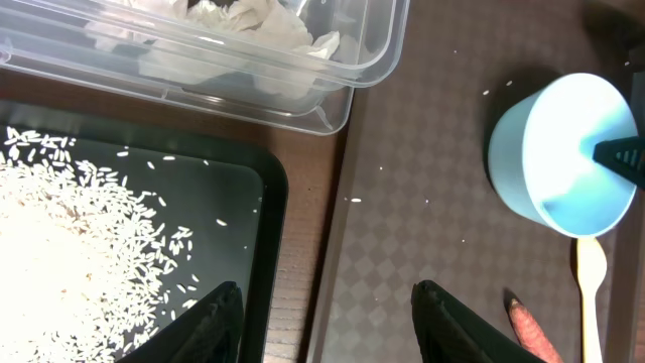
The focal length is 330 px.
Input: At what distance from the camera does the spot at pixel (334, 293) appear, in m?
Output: Roughly 0.233 m.
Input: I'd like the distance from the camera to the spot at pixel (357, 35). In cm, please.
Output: Roughly 17.6 cm.
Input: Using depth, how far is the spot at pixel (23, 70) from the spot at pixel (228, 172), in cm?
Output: Roughly 12.6 cm.
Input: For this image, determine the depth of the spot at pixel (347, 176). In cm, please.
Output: Roughly 23.8 cm.
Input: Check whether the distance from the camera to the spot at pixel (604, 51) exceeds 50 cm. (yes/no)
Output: No.
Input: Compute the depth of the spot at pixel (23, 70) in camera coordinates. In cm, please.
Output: Roughly 18.4 cm.
